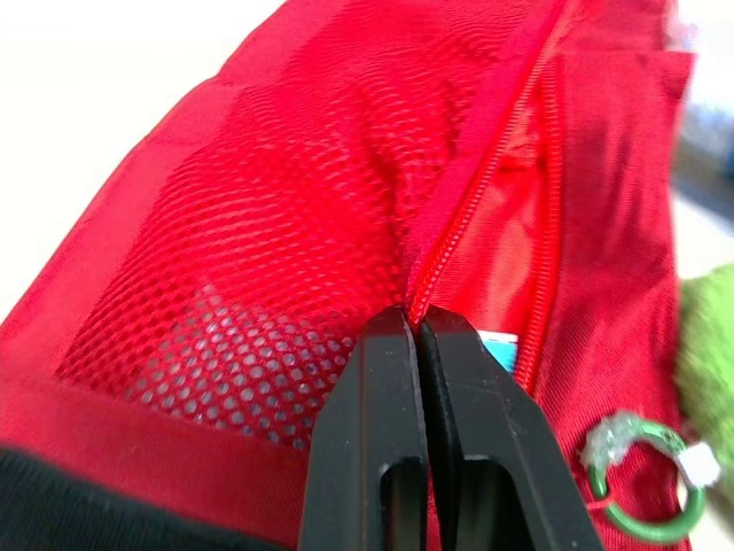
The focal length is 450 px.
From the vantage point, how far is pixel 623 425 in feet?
0.359

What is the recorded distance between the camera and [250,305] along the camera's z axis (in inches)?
4.23

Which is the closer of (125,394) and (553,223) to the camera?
(125,394)

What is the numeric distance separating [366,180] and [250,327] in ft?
0.156

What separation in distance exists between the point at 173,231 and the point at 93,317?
0.030 metres

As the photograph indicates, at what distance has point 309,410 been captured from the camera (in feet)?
0.308

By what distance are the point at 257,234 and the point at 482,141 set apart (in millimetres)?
61

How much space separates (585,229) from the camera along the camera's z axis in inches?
5.69

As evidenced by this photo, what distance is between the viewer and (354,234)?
0.114 m

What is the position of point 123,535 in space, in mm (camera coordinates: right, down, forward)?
(-47, 50, 86)

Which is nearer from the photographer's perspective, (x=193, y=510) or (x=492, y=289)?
(x=193, y=510)

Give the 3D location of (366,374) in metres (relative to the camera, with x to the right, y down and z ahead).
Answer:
(0.000, 0.015, 0.067)

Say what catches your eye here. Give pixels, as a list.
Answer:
- green ring [642,488]

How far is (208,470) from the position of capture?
89mm

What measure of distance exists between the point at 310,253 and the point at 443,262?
0.118 feet

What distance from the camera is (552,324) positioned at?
0.125 m

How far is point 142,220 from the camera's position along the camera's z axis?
0.432ft
